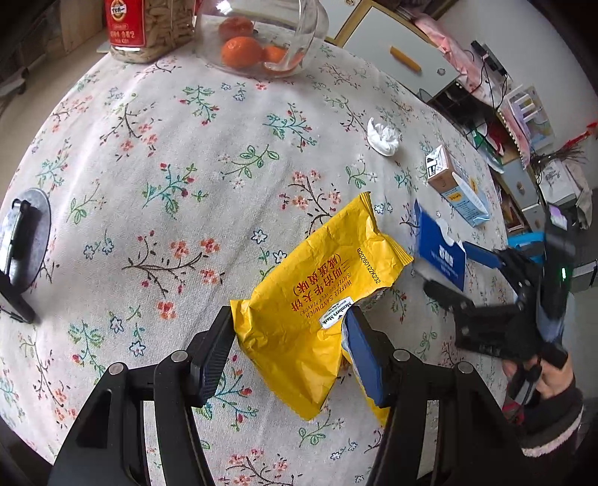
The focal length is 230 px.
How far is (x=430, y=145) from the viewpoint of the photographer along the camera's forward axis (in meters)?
0.261

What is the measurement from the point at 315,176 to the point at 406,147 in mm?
149

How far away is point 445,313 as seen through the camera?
0.193 m

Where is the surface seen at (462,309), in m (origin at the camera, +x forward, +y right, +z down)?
(0.149, 0.143, 0.049)

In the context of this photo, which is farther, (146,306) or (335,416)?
(335,416)

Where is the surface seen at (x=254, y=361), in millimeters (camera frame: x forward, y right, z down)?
(98, -18, 52)

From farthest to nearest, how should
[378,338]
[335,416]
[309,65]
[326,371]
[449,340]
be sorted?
1. [309,65]
2. [449,340]
3. [335,416]
4. [326,371]
5. [378,338]

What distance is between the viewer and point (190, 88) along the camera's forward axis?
0.483 feet

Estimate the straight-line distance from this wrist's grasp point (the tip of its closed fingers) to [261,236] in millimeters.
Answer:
49

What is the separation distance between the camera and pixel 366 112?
0.707 ft

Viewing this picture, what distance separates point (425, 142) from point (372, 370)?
31.6 cm

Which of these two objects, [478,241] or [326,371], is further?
[478,241]

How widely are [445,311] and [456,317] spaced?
0.147 ft

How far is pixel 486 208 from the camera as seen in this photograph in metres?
0.227

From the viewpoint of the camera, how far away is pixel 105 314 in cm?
9.5

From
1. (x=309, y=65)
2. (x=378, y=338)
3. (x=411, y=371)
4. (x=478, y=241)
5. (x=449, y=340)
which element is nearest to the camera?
(x=411, y=371)

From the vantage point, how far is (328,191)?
0.167 metres

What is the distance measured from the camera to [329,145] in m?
0.180

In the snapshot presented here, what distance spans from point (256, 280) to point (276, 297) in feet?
0.110

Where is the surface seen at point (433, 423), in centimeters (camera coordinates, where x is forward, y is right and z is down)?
(15.9, 15.3, 18.6)

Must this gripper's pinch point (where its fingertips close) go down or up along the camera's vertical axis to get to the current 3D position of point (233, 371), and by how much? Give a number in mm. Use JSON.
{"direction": "down", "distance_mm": 34}

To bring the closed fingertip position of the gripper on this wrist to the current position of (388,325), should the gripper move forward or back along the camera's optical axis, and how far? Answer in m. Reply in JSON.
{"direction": "forward", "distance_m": 0.029}

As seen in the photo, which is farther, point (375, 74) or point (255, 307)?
point (375, 74)

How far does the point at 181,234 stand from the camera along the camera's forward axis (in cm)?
12.3

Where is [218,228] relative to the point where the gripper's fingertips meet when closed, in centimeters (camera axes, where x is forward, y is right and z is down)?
(0.2, -4.4, -4.9)

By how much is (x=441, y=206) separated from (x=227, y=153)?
243 millimetres

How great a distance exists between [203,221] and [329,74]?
0.238 meters
